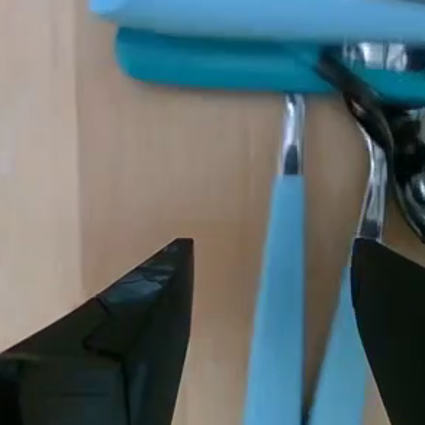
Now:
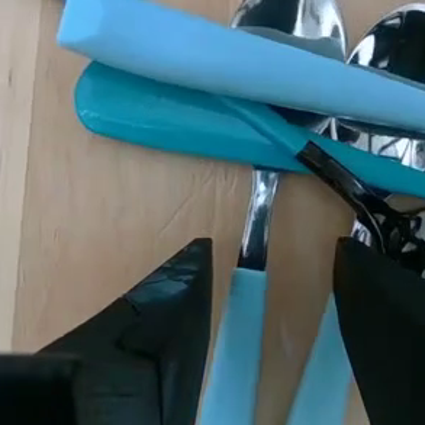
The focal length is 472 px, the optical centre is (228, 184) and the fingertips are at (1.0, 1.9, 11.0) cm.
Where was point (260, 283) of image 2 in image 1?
[298, 191]
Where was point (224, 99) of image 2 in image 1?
[245, 40]
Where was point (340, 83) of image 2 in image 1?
[349, 15]
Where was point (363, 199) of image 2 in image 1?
[377, 107]
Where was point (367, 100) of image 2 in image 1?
[376, 27]
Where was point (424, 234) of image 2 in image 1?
[424, 136]
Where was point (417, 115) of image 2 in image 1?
[423, 32]
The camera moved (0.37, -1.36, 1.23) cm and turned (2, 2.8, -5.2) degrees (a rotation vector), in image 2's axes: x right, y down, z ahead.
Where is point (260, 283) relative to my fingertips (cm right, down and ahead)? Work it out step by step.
Same point in image 1: (298, 191)
Lens distortion: small
Corrected for the turn = (298, 191) rotated by (-2, -2.8, 5.2) degrees = (273, 213)
Shift in y = 213 - 283 = -70 px
Pixels from centre = 213 - 184 = 29 px
Depth = (focal length * move down - pixels from centre * move ahead) / shift = (472 * (-1.36) - 29 * 1.23) / (-70) = (-641.92 - 35.67) / (-70) = -677.59 / (-70) = 9.7 cm
Right of the camera = (x - centre x) * depth / focal length = (260 - 228) * 9.7 / 472 = 0.7 cm
Down from the camera = (y - centre y) * depth / focal length = (283 - 184) * 9.7 / 472 = 2.0 cm
Offset = (right, down, depth) - fingertips = (0.7, 2.0, 9.7) - (1.0, 1.9, 11.0) = (-0.3, 0.1, -1.3) cm
Between the fingers? yes
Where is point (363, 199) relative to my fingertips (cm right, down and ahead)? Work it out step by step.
Same point in image 1: (377, 107)
Lens distortion: small
Corrected for the turn = (377, 107) rotated by (-2, -2.8, 5.2) degrees = (357, 137)
Shift in y = 137 - 199 = -62 px
Pixels from centre = 137 - 184 = -47 px
Depth = (focal length * move down - pixels from centre * move ahead) / shift = (472 * (-1.36) - (-47) * 1.23) / (-62) = (-641.92 - (-57.81)) / (-62) = -584.11 / (-62) = 9.4 cm
Right of the camera = (x - centre x) * depth / focal length = (363 - 228) * 9.4 / 472 = 2.7 cm
Down from the camera = (y - centre y) * depth / focal length = (199 - 184) * 9.4 / 472 = 0.3 cm
Offset = (right, down, depth) - fingertips = (2.7, 0.3, 9.4) - (1.0, 1.9, 11.0) = (1.7, -1.6, -1.6) cm
Between the fingers? no
